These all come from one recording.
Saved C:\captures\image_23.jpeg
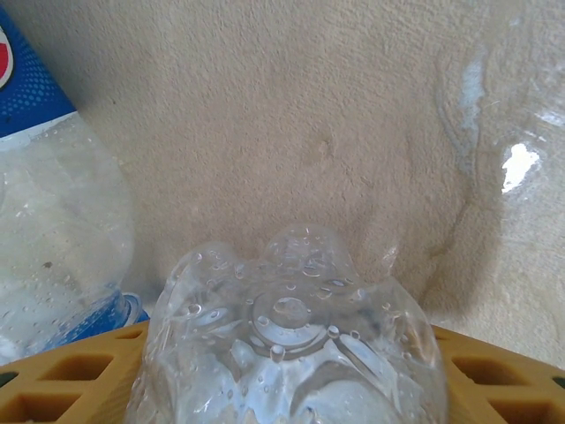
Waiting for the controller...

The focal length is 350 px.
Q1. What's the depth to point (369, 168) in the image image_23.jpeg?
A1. 8.0 centimeters

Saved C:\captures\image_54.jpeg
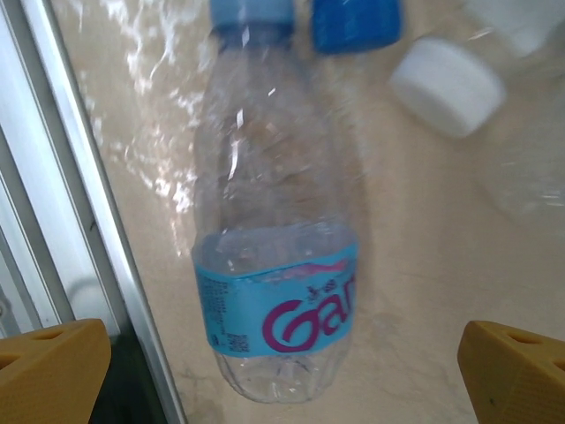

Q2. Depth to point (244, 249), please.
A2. 12.5 centimeters

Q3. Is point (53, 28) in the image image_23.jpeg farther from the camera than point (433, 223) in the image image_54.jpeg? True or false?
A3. false

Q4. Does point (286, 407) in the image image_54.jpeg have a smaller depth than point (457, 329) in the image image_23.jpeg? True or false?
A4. false

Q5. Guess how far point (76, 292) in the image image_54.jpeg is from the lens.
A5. 18.3 centimeters

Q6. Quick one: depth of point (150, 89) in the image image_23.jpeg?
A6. 8.4 centimeters

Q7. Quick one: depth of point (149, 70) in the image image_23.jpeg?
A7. 8.1 centimeters

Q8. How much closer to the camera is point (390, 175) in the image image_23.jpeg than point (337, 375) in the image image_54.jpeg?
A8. 11.8 centimeters

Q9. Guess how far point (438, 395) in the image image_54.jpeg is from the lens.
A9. 20.2 centimeters

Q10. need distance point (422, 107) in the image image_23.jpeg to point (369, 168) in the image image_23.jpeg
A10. 1.7 centimeters

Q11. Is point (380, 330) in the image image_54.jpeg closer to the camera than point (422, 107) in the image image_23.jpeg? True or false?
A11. false

